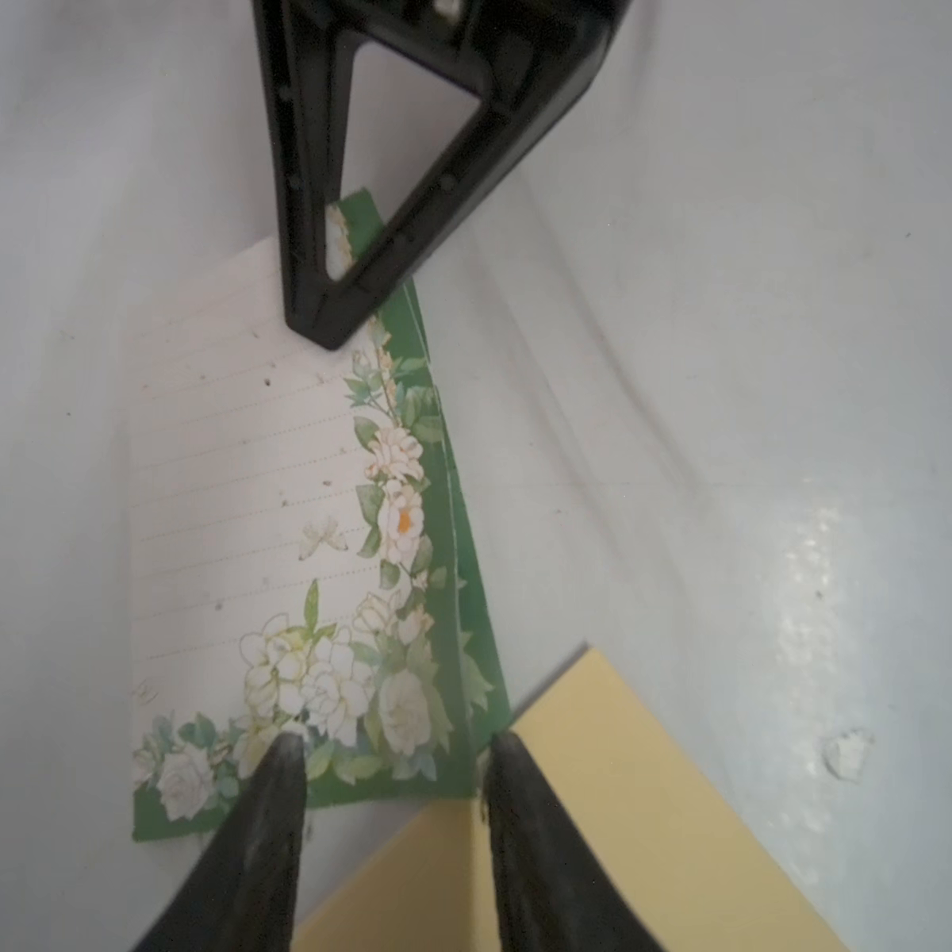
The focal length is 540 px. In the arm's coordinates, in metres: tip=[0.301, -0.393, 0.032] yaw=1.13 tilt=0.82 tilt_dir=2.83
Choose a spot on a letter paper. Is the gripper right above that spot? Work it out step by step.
Letter paper: at (255, 537)
Going straight down, the gripper lands at: (412, 750)
Error right in the image ≈ -0.039 m
Error up in the image ≈ 0.045 m
Image right, in the arm's axes = (cos(yaw), sin(yaw)) = (cos(1.13), sin(1.13)) = (0.427, 0.904)
Image up, in the arm's axes = (-sin(yaw), cos(yaw)) = (-0.904, 0.427)
Move = error right × image right + error up × image up = -0.039 × (0.427, 0.904) + 0.045 × (-0.904, 0.427) = (-0.057, -0.016) m
Target = tip + move = (0.301, -0.393) + (-0.057, -0.016) = (0.244, -0.409) m
Length of the move = √((-0.057)² + (-0.016)²) = 0.059 m
Lined up (within 0.02 m)? 0.059 ≥ 0.02, so no
